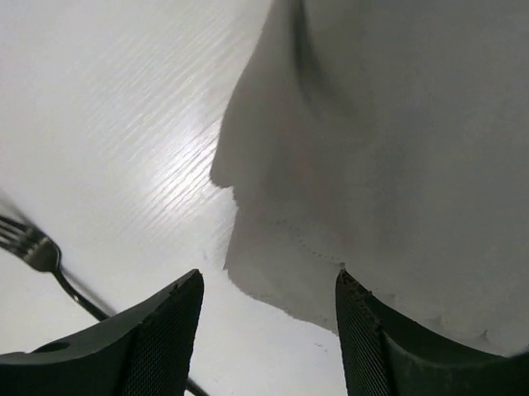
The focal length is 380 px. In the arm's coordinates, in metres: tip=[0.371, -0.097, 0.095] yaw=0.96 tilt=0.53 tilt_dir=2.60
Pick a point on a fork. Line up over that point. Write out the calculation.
Fork: at (24, 240)
Where the gripper would land: (277, 215)
Gap right in the picture ≈ -0.164 m
Gap up in the picture ≈ -0.022 m
Picture right, in the arm's axes = (cos(yaw), sin(yaw)) = (cos(0.96), sin(0.96)) = (0.574, 0.819)
Picture up, in the arm's axes = (-sin(yaw), cos(yaw)) = (-0.819, 0.574)
Move = gap right × picture right + gap up × picture up = -0.164 × (0.574, 0.819) + (-0.022) × (-0.819, 0.574) = (-0.076, -0.147) m
Goal = tip + move = (0.371, -0.097) + (-0.076, -0.147) = (0.295, -0.244) m
Distance to move = √((-0.076)² + (-0.147)²) = 0.165 m
Lined up to begin with (within 0.02 m)? 0.165 ≥ 0.02, so no
